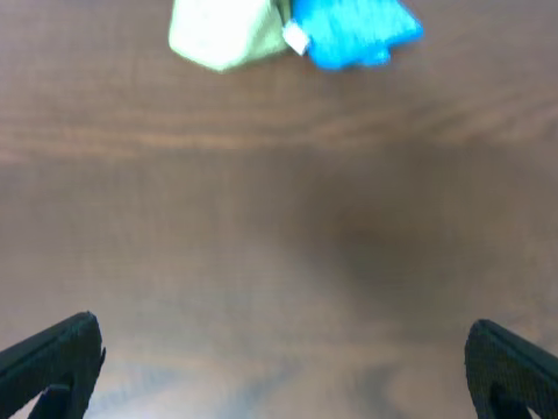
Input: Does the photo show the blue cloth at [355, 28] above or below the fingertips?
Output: above
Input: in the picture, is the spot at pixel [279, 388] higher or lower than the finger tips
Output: lower
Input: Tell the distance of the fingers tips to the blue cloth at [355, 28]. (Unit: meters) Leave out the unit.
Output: 0.325
